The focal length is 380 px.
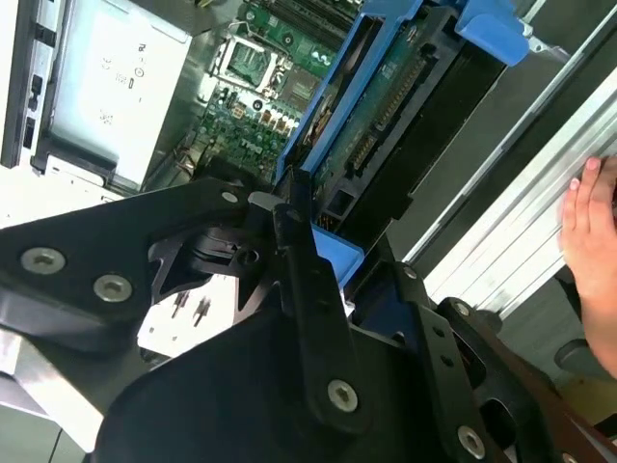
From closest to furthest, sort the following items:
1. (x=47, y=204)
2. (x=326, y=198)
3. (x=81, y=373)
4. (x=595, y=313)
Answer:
(x=81, y=373) < (x=326, y=198) < (x=47, y=204) < (x=595, y=313)

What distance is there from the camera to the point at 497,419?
9.3 centimetres

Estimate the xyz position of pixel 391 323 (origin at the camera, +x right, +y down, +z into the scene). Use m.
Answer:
(0.024, 0.026, 0.106)

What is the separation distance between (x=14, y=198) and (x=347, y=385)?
2.001 feet

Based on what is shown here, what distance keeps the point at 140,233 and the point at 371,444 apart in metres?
0.06

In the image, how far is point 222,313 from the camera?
0.62 meters

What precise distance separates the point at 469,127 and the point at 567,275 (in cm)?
73.4

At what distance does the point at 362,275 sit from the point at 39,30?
27.3 centimetres

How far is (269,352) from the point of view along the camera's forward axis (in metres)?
0.07

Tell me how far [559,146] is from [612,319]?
0.29m

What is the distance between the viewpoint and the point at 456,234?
0.32 metres

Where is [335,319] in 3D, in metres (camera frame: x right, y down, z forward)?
(0.006, 0.018, 0.078)

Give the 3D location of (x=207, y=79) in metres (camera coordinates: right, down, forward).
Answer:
(-0.104, -0.158, 0.401)

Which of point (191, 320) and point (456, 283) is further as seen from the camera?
point (191, 320)

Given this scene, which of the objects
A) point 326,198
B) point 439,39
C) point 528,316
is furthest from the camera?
point 528,316

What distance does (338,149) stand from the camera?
0.14 m

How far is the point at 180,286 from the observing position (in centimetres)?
10.3

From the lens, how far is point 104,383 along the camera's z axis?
0.202 ft

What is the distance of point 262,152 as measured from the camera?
45.2cm

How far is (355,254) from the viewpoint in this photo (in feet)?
0.41

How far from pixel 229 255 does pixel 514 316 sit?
2.06 m

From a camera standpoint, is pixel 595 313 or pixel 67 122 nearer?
pixel 67 122

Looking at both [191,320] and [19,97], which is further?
[191,320]
